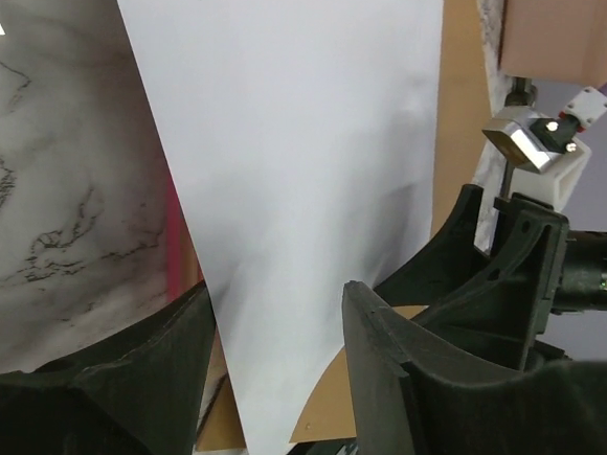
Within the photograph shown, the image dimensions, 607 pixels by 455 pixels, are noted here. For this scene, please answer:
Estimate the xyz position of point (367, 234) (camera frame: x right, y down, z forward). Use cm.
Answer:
(4.8, 0.6, 30.5)

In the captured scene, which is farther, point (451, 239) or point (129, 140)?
point (451, 239)

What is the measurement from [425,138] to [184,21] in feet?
0.844

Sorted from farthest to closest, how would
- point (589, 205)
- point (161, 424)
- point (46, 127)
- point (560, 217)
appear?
1. point (589, 205)
2. point (560, 217)
3. point (46, 127)
4. point (161, 424)

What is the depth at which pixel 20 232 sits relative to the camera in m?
0.121

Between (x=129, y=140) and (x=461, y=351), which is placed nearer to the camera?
(x=461, y=351)

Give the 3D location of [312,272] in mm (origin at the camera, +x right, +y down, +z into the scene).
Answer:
(5, 28, 253)

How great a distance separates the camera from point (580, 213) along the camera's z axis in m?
0.669

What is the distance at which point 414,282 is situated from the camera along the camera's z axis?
32.9 centimetres

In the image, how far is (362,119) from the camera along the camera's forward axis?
0.862 ft

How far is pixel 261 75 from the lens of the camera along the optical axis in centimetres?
18.4

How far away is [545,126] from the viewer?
0.248 metres

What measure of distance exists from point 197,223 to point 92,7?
0.270ft

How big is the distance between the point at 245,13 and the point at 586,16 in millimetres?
414

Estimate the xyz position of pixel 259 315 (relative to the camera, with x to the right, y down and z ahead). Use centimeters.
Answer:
(-2.4, 4.7, 21.9)

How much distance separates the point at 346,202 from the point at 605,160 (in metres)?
0.573

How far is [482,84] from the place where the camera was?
45.5 cm

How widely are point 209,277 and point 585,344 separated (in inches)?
30.33

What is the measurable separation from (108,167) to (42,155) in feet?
0.069

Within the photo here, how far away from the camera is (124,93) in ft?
0.451

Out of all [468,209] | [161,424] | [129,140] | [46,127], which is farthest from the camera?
[468,209]

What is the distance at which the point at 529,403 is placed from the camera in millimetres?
34

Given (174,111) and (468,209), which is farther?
(468,209)
